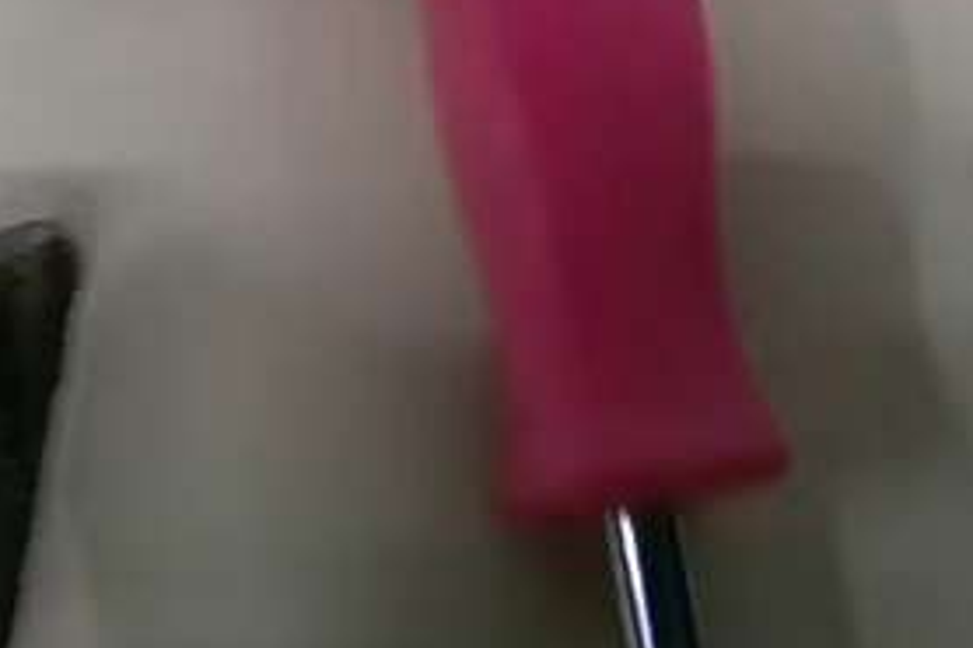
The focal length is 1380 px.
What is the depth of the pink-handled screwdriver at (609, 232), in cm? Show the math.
True size: about 1.6 cm
Endpoints: (477, 255), (715, 214)
Size in the image = sqrt((715 - 477)^2 + (255 - 214)^2) = 242 px
Distance from the camera = focal length * true size / size in the image = 1380 * 1.6 / 242 = 9.1 cm
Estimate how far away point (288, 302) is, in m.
0.10
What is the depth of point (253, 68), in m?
0.11
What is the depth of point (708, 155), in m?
0.09
